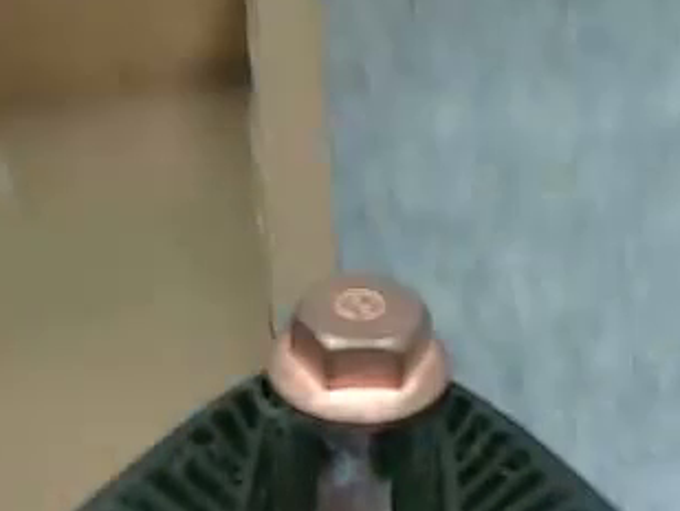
> What distance separates the surface at (234, 210) from the camera? (in centimetres)
The depth is 24.8 cm.
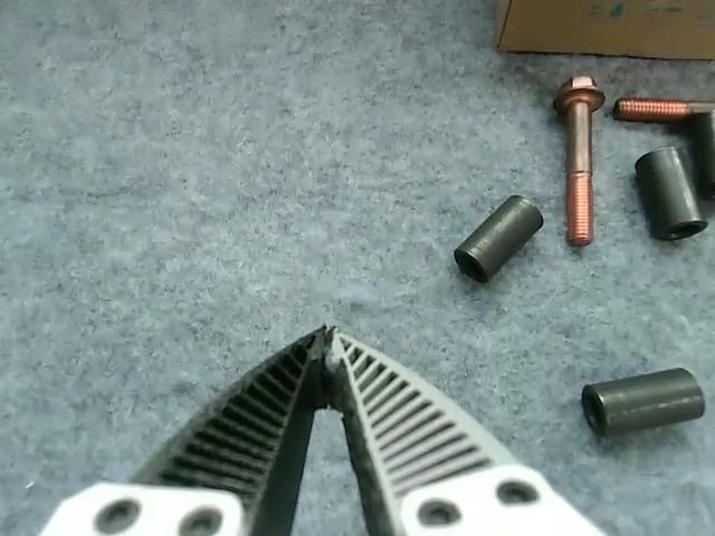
> What distance separates the surface at (93, 274) from the camera? (in centimetres)
The depth is 21.8 cm.
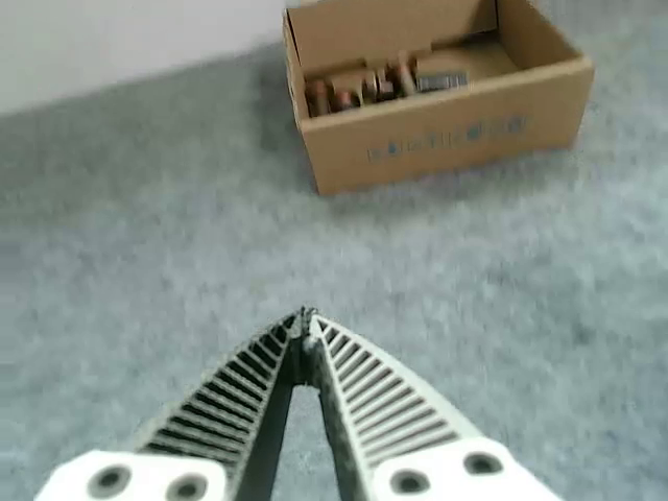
> What distance separates the surface at (476, 246) from the camera? (in centimetres)
The depth is 23.7 cm.
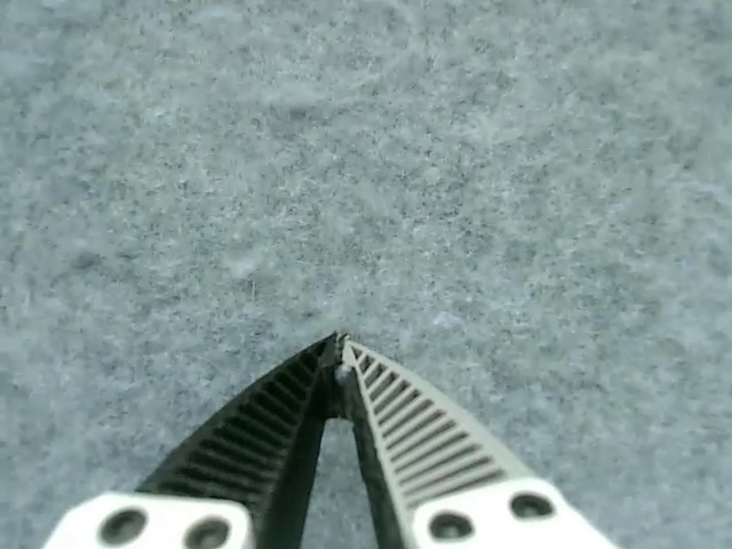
> What distance separates the surface at (365, 55) from the camera? (in centimetres)
The depth is 14.6 cm.
